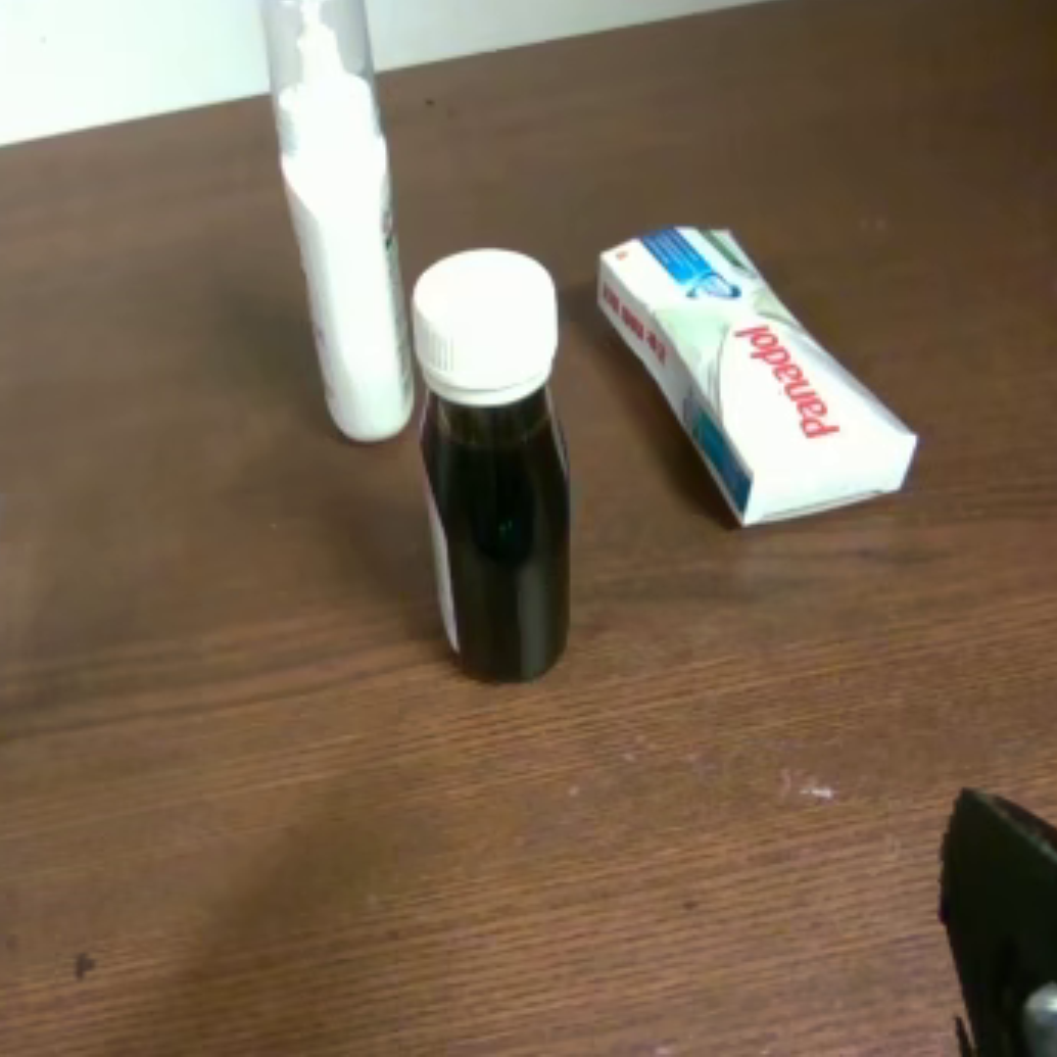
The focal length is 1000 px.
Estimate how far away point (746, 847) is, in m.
0.230
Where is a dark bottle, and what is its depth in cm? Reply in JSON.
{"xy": [482, 295], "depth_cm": 20.6}
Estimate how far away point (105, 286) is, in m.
0.440
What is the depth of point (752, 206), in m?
0.427
